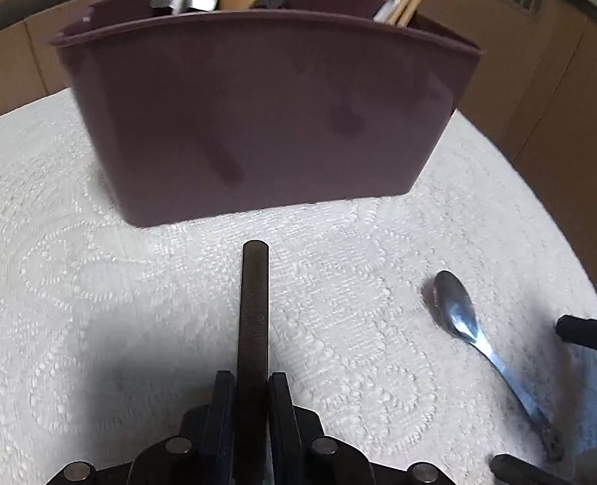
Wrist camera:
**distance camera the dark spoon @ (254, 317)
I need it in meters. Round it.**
0.13 meters

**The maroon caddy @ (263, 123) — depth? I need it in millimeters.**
129 millimeters

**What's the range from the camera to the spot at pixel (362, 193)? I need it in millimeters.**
188 millimeters

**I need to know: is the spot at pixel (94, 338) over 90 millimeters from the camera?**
yes

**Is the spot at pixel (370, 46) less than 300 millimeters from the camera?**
yes

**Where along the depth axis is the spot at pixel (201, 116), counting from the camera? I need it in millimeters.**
117 millimeters

